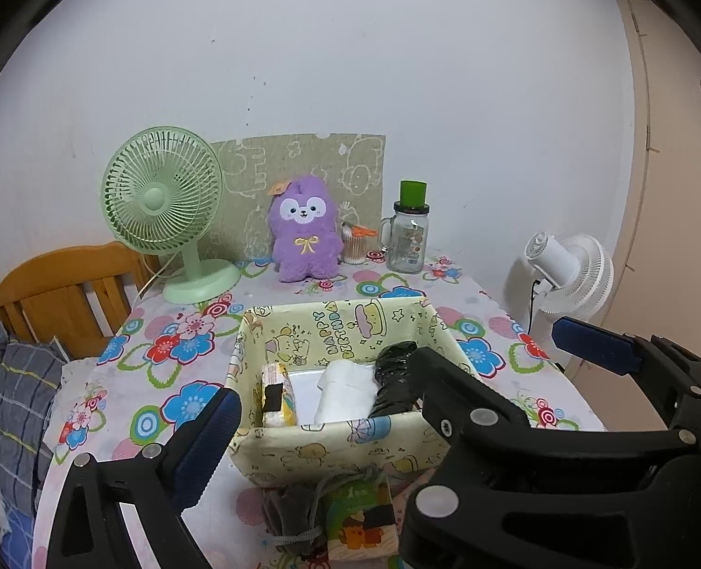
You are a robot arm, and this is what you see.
Query: How far does the surface at (203, 405) sit from the tissue pack at pixel (362, 519)? Use cm.
Result: 22.5 cm
Query: Which one is closer up, the surface at (556, 404) or the tissue pack at pixel (362, 519)?
Result: The tissue pack at pixel (362, 519)
Query: Which is at a greater distance from the camera, the surface at (546, 209) or the surface at (409, 172)?
Result: The surface at (546, 209)
Query: is the surface at (276, 124) further away than 20 cm from cam
True or false?
Result: True
Query: How do the surface at (203, 405) and the surface at (357, 117) compare, which is closer to the camera?
Result: The surface at (203, 405)
Query: What's the spatial distance between the surface at (556, 404) and the surface at (276, 124)? Use cm.
Result: 70.8 cm
